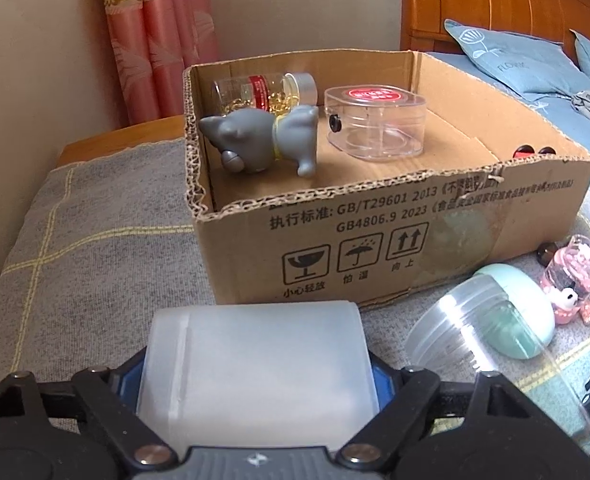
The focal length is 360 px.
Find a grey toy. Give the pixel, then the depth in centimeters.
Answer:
[261,141], 21.3 centimeters

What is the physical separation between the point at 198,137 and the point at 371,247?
0.112 metres

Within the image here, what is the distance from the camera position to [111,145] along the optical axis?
33.6cm

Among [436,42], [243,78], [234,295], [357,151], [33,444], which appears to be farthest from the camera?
[436,42]

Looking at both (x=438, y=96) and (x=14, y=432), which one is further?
(x=438, y=96)

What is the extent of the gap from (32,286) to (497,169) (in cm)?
28.0

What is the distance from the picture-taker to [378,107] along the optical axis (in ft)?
0.787

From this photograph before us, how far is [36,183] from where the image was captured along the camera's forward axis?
295mm

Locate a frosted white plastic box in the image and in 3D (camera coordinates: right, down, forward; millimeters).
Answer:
(255, 369), at (-12, 42, 109)

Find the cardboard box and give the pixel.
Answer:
(404, 231)

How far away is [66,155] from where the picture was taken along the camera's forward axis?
0.338m

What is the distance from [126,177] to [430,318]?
10.04 inches

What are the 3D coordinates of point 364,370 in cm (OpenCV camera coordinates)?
(2.3, 4.2, 10.9)

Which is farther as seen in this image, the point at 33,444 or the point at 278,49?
the point at 278,49

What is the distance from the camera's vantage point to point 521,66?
0.896 m

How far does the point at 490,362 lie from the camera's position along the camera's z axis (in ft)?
0.380

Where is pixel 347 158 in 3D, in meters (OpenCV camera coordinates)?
(0.041, -0.062, 0.263)

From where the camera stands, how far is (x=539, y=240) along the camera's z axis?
0.651 feet

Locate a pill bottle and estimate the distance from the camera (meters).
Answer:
(265, 88), 0.292 meters

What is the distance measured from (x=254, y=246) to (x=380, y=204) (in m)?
0.051

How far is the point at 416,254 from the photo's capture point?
0.538 feet

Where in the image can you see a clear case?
(375,121)
